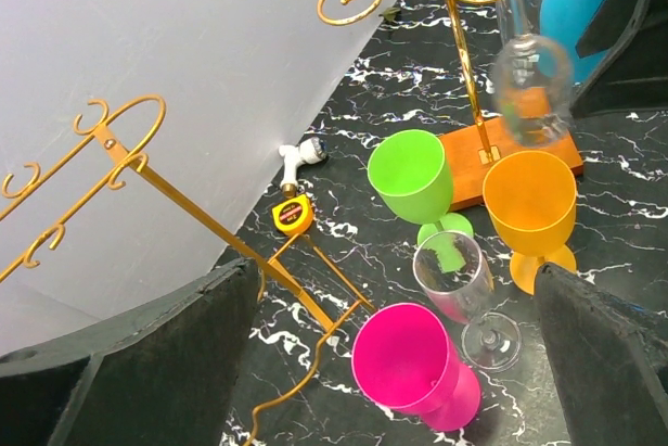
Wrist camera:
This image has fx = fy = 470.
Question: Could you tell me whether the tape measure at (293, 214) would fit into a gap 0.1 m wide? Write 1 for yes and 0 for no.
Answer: 1

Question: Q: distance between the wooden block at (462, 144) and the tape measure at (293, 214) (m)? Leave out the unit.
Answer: 0.267

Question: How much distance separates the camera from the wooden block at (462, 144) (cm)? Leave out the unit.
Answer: 65.7

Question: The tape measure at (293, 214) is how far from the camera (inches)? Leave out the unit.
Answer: 27.4

